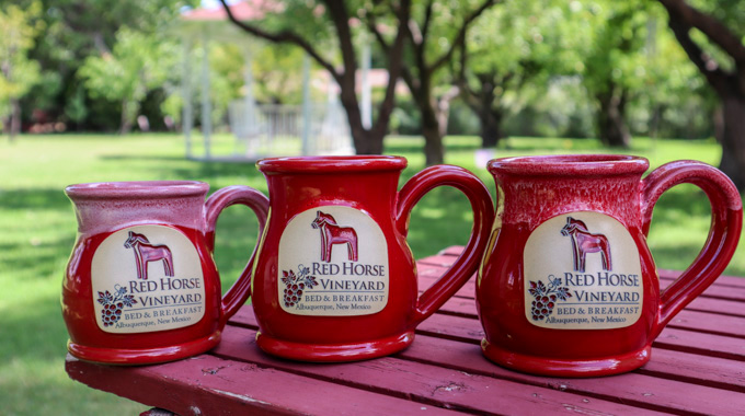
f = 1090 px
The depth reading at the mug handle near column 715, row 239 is 565 millimetres.
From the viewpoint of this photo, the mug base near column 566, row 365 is 533 millimetres away.
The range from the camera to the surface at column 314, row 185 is 550 millimetres.
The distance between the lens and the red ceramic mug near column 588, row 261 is 525 millimetres.
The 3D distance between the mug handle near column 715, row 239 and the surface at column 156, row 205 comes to 288 millimetres.
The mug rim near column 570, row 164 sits 525 millimetres from the camera.
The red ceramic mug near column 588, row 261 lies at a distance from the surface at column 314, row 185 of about 140 millimetres.
